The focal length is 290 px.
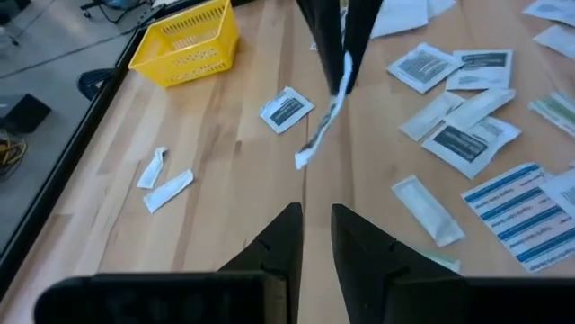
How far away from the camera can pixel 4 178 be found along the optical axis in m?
2.22

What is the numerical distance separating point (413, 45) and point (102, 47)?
3.60 m

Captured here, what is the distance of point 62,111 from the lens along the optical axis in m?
2.52

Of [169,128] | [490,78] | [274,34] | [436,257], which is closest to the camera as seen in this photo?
[436,257]

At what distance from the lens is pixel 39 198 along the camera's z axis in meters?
0.39

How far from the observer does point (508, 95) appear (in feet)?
0.81

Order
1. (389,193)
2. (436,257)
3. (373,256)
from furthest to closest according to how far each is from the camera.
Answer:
(389,193), (436,257), (373,256)

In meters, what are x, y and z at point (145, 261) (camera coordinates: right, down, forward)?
(-0.144, 0.096, 0.288)

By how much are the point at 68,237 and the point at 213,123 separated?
221 mm

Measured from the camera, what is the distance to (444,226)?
0.691 ft

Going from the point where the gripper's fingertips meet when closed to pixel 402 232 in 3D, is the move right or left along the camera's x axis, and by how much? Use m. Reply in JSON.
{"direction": "right", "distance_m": 0.075}

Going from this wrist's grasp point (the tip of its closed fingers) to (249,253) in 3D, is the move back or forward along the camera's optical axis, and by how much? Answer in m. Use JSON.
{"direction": "back", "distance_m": 0.042}

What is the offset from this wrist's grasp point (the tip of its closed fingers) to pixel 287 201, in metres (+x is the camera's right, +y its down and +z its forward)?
(-0.013, 0.015, 0.160)

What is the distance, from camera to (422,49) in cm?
31.2

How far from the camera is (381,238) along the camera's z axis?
3.02 inches

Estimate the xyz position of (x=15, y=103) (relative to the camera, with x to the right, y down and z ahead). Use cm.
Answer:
(-232.7, -52.0, 244.5)

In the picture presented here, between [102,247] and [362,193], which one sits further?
[102,247]

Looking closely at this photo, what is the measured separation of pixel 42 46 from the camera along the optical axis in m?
3.65

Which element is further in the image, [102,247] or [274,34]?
[274,34]

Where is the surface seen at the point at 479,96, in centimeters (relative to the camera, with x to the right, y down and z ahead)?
(16.8, -6.0, 25.6)

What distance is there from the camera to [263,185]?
11.34 inches

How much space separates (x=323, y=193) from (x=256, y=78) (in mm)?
204

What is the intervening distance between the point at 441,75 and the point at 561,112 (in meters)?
0.10

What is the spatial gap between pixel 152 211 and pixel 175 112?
0.16m

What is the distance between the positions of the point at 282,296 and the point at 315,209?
20.0 centimetres

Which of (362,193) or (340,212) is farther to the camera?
(362,193)

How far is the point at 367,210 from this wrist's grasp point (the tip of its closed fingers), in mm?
140
